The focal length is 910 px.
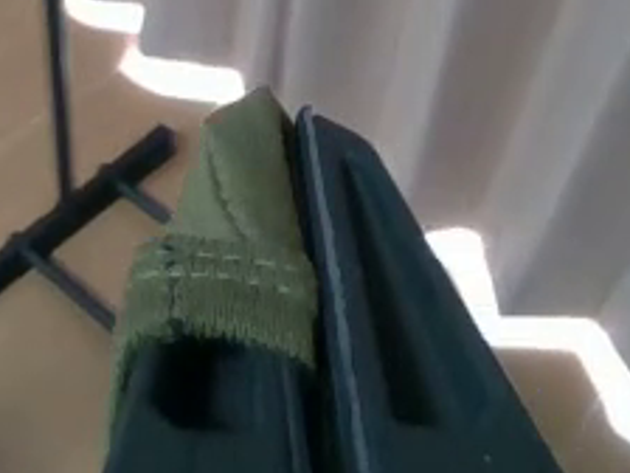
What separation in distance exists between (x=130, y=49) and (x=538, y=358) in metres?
0.678

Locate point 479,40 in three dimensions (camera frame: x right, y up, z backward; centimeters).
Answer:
(16.7, 19.9, -93.7)

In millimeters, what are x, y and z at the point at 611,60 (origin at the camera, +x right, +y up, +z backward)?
(275, 164, -868)

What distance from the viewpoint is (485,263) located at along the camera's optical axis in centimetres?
115.0

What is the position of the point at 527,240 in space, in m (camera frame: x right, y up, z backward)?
(0.241, -0.003, -1.073)

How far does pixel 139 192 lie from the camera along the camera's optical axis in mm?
1149

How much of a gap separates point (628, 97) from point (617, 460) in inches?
16.21

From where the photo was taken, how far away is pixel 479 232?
112.2cm

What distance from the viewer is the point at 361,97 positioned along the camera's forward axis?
3.563ft

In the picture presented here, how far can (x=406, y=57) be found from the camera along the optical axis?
1.009m

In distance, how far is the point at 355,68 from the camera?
105.8 cm

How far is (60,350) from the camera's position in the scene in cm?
103.4

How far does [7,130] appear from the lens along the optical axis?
1191mm

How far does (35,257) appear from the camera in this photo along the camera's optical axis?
107.2 cm
